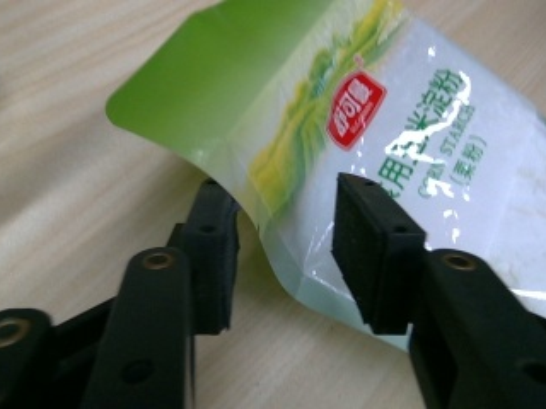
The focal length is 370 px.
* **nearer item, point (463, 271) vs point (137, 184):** Point (463, 271)
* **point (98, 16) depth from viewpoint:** 0.146 m
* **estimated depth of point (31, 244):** 0.116 m
